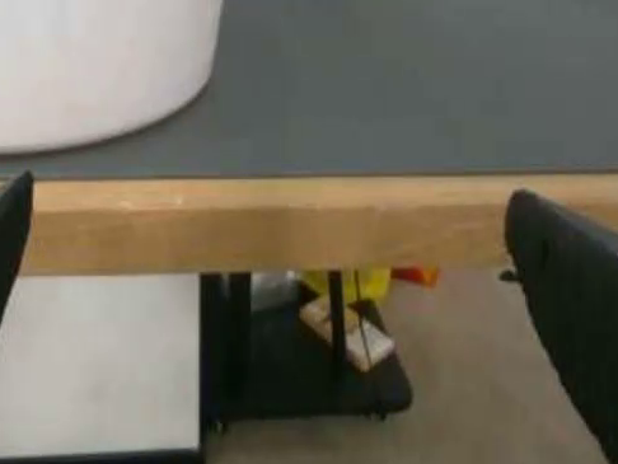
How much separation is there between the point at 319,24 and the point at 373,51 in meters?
0.055

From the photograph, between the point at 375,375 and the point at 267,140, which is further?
the point at 375,375

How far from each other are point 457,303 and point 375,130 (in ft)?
4.961

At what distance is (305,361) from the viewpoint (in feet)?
4.482

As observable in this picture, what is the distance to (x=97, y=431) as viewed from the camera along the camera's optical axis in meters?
1.121

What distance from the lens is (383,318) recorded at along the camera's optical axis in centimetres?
165.9

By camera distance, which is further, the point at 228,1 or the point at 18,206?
the point at 228,1

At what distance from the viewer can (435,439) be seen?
136.2cm

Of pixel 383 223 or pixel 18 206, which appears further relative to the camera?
pixel 383 223

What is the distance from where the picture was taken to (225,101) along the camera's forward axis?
12.39 inches

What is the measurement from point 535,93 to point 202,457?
0.974 m

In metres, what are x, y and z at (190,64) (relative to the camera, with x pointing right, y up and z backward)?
(-0.057, 0.060, -0.289)

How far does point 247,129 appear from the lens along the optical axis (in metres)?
0.290

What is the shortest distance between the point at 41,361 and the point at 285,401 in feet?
1.607

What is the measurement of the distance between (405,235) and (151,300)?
2.828 ft

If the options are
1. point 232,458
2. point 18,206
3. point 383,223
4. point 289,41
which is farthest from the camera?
point 232,458

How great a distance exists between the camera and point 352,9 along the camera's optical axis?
0.474 meters

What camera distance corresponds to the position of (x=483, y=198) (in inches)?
10.46

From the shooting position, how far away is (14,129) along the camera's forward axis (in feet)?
0.784

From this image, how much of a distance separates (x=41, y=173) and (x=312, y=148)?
11.9 cm

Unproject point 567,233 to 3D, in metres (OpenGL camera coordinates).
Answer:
(0.043, 0.000, -0.112)

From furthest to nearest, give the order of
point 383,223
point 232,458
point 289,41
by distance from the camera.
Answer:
point 232,458
point 289,41
point 383,223

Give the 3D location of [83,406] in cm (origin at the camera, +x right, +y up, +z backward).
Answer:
(-41.7, -24.2, -109.6)
